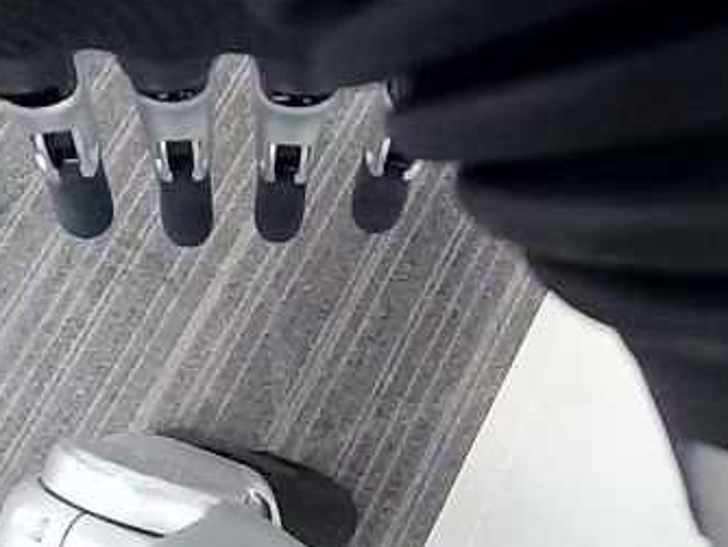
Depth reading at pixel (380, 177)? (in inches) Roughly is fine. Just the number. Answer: 8
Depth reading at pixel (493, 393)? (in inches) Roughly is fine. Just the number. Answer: 23
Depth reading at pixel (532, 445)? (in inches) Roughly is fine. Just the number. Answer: 21
